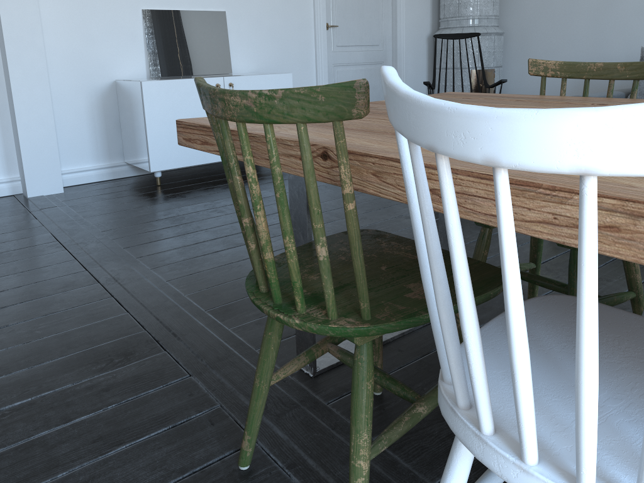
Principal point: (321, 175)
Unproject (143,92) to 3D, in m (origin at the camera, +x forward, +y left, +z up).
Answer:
(3.67, 1.18, 0.55)

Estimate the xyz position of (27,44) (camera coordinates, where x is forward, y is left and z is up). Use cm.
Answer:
(353, 188, 83)

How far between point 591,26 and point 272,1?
2.99 m

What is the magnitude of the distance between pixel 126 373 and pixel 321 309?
2.96 feet

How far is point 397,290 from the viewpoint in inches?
39.0

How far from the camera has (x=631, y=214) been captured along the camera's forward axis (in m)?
0.52

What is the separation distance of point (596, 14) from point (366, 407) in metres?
5.24

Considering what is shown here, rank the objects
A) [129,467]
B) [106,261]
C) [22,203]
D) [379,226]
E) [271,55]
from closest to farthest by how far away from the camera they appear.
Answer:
[129,467] → [106,261] → [379,226] → [22,203] → [271,55]

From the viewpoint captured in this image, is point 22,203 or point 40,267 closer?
point 40,267

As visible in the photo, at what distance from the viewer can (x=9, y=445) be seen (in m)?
1.28

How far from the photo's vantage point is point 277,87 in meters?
4.29

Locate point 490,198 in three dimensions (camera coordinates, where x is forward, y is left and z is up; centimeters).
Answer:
(64, -20, -3)

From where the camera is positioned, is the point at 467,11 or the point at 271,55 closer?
the point at 271,55

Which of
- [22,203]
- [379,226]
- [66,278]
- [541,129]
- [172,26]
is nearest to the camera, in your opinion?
[541,129]

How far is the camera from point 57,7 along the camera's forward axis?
3.78 meters

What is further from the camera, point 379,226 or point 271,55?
point 271,55

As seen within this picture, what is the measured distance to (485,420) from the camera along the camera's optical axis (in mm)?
605

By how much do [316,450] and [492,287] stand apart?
1.86ft

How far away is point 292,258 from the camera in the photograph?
877 millimetres

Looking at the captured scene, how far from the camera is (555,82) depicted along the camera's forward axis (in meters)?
5.55

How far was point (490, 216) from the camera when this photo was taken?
645 mm

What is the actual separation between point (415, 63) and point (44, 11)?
3.64 m

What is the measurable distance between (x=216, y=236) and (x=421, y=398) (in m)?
1.86
